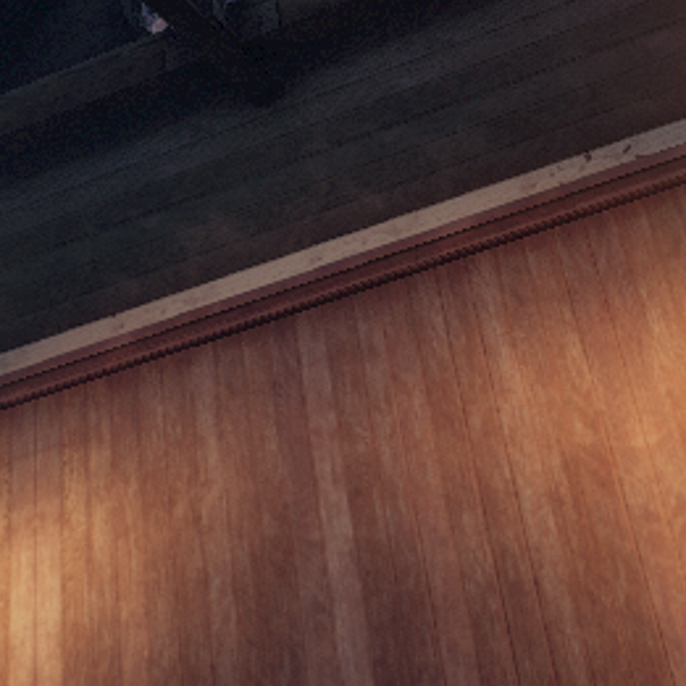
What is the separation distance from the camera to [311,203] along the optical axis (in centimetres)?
603

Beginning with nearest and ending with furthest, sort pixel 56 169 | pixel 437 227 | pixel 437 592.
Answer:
1. pixel 437 592
2. pixel 437 227
3. pixel 56 169

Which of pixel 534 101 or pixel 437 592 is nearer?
pixel 437 592

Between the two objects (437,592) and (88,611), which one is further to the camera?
(88,611)

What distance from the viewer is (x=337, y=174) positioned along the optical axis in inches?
236

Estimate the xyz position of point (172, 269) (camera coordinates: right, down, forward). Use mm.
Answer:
(-1138, -550, 6419)

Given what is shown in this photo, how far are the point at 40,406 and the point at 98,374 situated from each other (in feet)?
1.72

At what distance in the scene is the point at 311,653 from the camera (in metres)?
5.10

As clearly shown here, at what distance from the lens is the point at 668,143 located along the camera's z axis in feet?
15.7

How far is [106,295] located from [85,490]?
4.56 feet

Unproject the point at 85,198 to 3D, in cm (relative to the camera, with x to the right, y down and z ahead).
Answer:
(-187, -114, 700)

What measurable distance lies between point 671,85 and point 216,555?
4104 mm

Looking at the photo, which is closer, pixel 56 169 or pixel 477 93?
pixel 477 93

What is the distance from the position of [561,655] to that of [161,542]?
2.63 m

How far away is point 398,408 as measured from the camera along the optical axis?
526 centimetres

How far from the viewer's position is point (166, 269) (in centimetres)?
644

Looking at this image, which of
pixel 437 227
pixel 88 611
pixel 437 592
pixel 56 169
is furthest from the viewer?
pixel 56 169

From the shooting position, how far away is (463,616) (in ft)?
15.5

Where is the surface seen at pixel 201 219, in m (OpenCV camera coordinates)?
(-0.95, -0.92, 6.43)

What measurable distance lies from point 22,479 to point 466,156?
3.71 metres

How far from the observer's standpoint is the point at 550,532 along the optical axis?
15.2 feet

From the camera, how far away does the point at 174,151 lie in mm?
6738

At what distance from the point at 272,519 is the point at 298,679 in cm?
92
